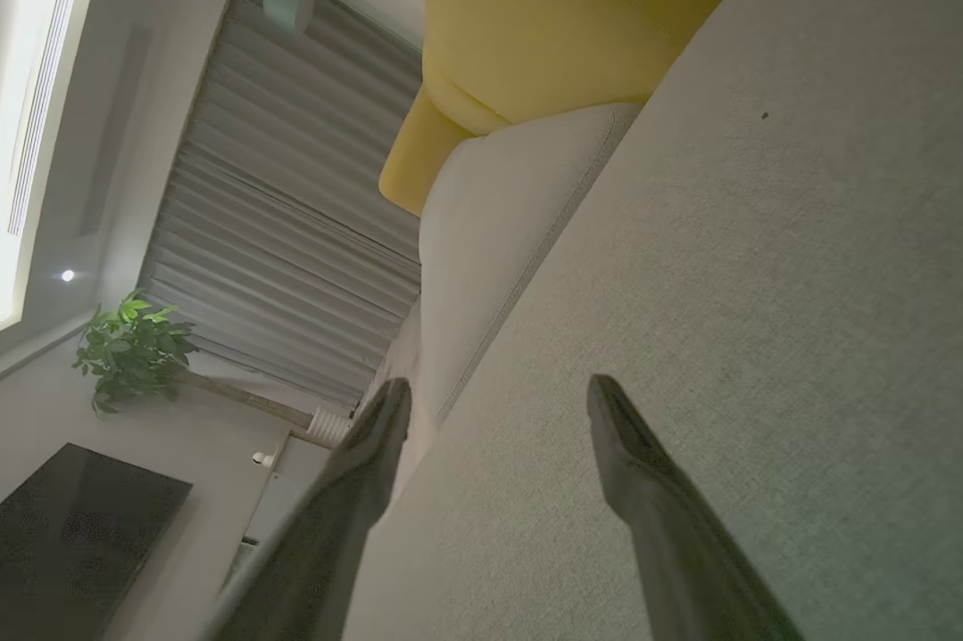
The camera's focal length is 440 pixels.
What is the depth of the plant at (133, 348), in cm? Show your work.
Actual size: about 63.3 cm
Edges: (116, 310), (154, 394)
Apparent size = sqrt((154 - 116)^2 + (394 - 310)^2) = 92 px
Distance from the camera = focal length * actual size / apparent size = 440 * 63.3 / 92 = 302.7 cm
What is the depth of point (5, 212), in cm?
237.1
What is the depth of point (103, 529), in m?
2.158
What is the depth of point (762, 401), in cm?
15.8
